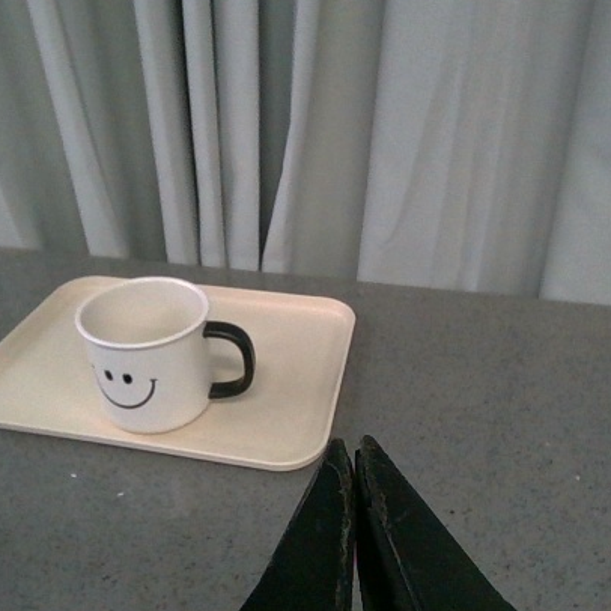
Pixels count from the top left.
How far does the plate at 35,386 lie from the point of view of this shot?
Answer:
Estimated at 501mm.
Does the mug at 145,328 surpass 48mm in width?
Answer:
Yep.
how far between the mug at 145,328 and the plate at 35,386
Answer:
Looks like 113mm.
